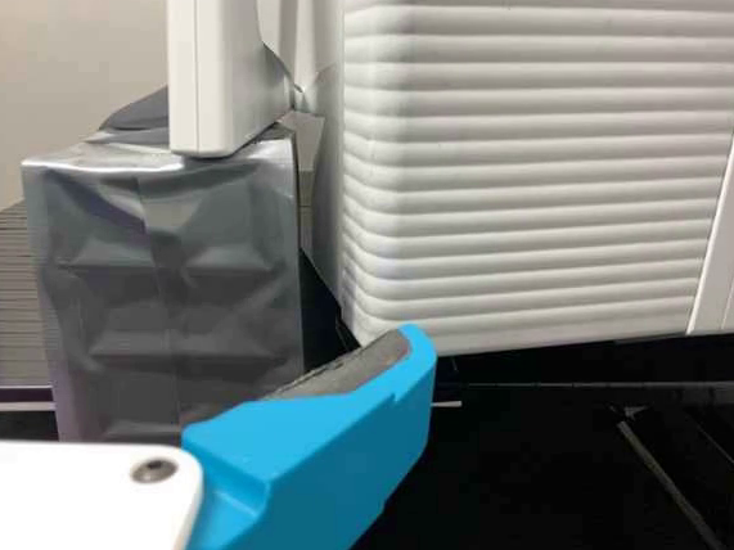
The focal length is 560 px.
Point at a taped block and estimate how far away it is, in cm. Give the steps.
Position in the image: (170, 282)
Endpoints: (39, 293), (299, 277)
Size in the image = sqrt((299 - 39)^2 + (293 - 277)^2) = 260 px
Physical size: about 9.5 cm
Distance from the camera = focal length * physical size / size in the image = 560 * 9.5 / 260 = 20.5 cm
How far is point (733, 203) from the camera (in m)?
0.199
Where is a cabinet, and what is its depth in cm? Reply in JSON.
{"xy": [528, 152], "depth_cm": 18.0}
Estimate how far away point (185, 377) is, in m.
0.219
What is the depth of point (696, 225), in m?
0.200
